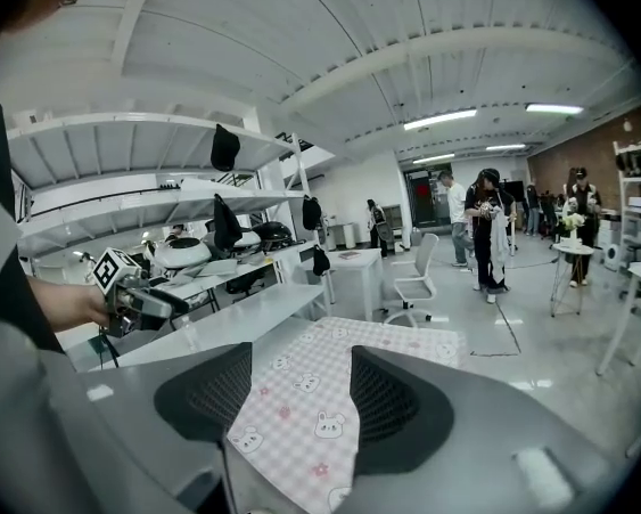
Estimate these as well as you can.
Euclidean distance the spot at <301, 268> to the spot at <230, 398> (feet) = 6.2
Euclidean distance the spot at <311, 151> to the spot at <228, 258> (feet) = 13.0
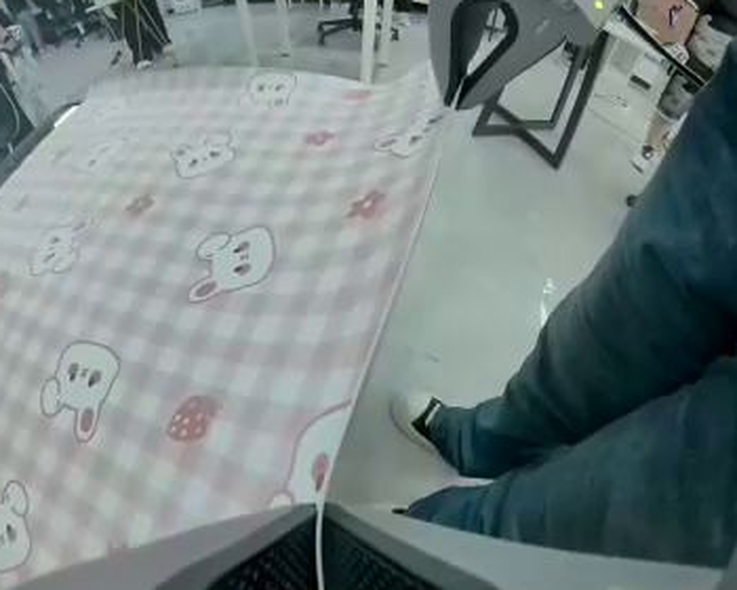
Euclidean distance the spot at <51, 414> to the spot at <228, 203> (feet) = 0.8
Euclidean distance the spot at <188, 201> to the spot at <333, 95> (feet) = 0.8
